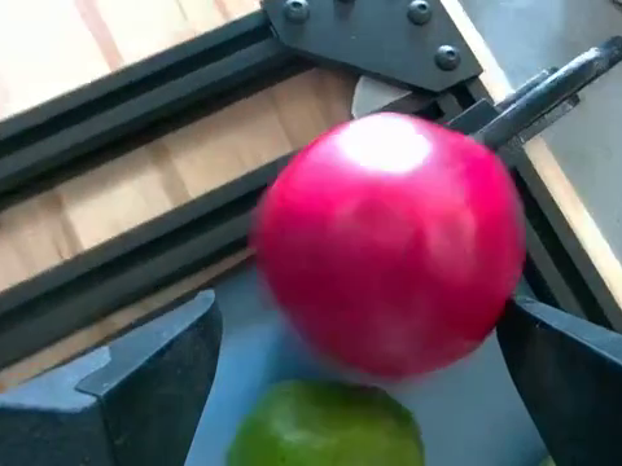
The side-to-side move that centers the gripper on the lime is 9 mm left.
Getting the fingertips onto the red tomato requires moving 3 mm right, 25 mm up and 19 mm back.
